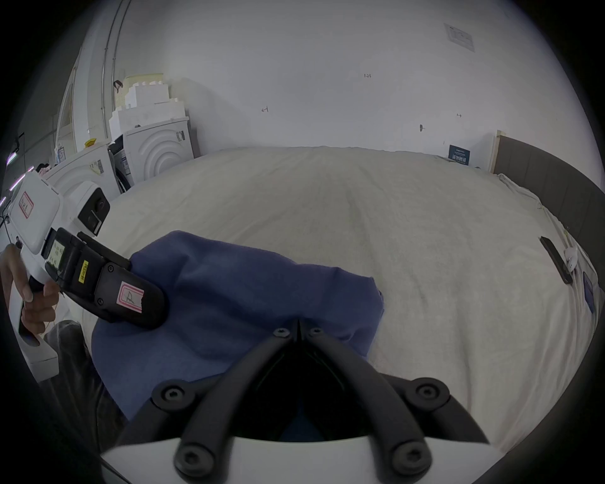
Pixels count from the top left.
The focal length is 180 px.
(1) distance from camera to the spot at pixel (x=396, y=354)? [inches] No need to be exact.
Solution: about 4 in
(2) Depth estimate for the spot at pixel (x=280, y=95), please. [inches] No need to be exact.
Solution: about 34 in
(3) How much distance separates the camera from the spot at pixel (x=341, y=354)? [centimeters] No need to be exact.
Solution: about 6 cm
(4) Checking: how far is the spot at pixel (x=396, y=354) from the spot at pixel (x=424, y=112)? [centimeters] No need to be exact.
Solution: about 125 cm
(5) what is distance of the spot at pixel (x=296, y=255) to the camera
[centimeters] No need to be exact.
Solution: about 19 cm
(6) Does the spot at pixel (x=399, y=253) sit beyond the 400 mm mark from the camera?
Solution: no
